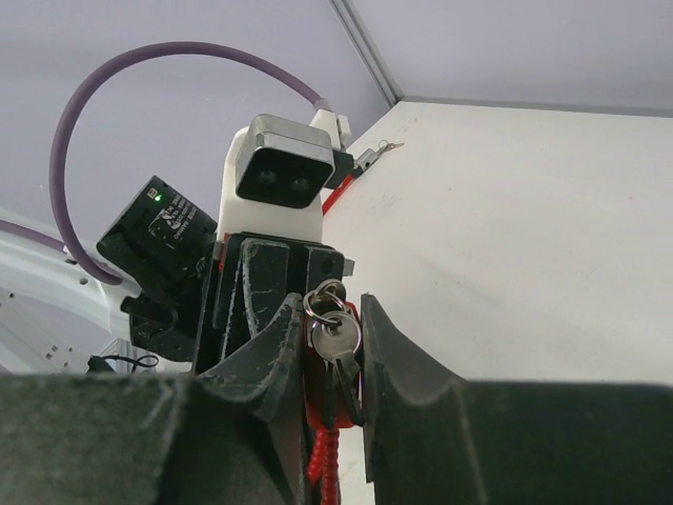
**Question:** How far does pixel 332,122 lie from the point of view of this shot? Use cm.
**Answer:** 23.0 centimeters

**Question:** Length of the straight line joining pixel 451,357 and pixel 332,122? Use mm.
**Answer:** 264 millimeters

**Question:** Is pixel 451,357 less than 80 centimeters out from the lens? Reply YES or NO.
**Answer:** YES

